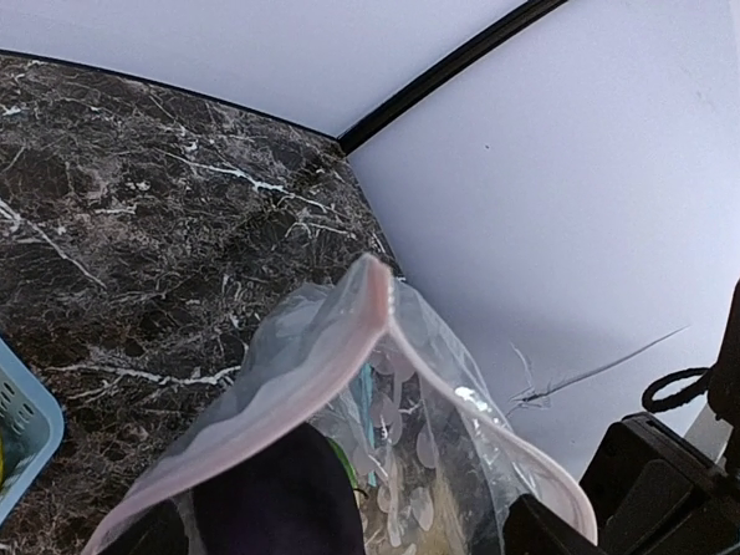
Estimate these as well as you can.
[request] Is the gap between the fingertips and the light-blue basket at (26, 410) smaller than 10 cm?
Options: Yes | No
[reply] No
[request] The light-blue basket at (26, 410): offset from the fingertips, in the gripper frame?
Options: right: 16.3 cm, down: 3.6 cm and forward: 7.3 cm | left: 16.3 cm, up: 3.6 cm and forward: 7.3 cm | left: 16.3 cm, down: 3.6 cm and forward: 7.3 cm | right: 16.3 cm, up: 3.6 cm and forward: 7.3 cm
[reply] left: 16.3 cm, down: 3.6 cm and forward: 7.3 cm
